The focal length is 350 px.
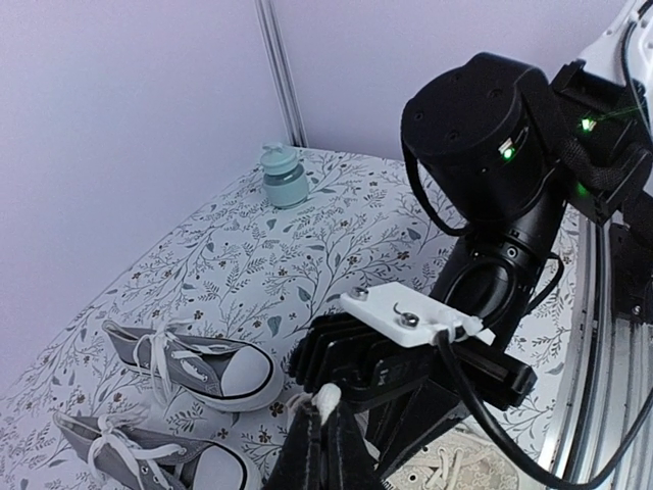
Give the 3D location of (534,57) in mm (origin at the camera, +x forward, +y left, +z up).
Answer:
(468, -364, 315)

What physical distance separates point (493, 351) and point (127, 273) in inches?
25.16

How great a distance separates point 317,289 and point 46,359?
19.56 inches

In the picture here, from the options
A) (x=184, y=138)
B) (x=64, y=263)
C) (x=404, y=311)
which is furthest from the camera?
(x=184, y=138)

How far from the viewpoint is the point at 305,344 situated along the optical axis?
114mm

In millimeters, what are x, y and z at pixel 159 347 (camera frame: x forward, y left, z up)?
(361, 190, -125)

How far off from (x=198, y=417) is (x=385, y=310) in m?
0.340

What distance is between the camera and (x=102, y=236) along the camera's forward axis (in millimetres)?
545

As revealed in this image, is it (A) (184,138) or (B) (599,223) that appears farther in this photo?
(A) (184,138)

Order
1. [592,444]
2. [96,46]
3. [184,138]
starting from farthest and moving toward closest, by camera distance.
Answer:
[184,138] → [96,46] → [592,444]

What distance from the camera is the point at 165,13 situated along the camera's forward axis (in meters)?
0.515

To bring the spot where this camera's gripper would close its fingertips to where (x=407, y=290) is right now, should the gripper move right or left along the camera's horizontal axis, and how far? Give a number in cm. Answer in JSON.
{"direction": "right", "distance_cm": 3.6}

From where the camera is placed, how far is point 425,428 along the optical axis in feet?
0.501

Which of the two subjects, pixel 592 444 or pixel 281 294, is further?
pixel 281 294

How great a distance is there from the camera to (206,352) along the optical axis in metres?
0.367

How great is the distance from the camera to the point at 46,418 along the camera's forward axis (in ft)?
1.185

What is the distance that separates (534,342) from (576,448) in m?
0.138

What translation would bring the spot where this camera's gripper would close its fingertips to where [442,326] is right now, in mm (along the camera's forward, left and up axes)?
(31, -45, 19)

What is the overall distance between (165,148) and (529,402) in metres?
0.703

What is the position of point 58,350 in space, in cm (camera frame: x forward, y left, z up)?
(46.3, 46.0, -19.2)

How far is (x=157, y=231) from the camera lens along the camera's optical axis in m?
0.644

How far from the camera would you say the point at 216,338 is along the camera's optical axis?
411mm

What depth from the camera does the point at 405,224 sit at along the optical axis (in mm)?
555

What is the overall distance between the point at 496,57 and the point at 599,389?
366mm

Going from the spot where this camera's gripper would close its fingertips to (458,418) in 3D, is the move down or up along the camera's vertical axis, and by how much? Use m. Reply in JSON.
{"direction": "down", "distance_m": 0.054}

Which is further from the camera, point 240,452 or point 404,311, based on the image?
point 240,452

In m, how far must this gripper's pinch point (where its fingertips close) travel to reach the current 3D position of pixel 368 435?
0.102
